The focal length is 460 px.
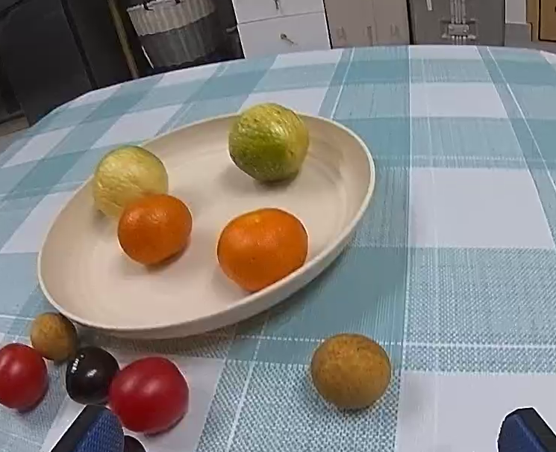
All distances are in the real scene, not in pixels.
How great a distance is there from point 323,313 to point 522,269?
98 mm

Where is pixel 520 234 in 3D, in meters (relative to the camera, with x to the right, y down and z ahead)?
(0.125, 0.001, 0.214)

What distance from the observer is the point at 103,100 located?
56.8 cm

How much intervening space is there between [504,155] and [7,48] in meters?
3.00

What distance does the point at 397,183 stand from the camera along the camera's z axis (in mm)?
272

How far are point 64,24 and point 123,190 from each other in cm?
249.1

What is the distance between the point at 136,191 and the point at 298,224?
0.11 metres

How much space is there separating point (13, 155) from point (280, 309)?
46.6 centimetres

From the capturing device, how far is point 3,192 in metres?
0.41

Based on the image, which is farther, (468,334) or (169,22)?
(169,22)

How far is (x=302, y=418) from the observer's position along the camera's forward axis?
16.1cm

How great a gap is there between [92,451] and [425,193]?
22.4 cm

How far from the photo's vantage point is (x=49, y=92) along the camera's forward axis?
2.49 meters

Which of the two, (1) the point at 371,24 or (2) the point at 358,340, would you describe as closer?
(2) the point at 358,340

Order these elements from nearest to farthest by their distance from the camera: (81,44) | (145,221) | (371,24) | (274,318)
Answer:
(274,318) < (145,221) < (371,24) < (81,44)

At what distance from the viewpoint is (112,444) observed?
0.10 metres

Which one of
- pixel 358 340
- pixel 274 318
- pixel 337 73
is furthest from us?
pixel 337 73

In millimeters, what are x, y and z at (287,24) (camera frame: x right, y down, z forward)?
(31, -909, 1919)

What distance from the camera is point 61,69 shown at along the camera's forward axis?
2370 mm

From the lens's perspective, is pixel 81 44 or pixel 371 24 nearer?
pixel 371 24

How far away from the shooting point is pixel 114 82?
2484 mm

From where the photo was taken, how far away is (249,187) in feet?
0.95

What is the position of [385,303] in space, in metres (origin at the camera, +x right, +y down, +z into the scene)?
(0.048, 0.034, 0.198)
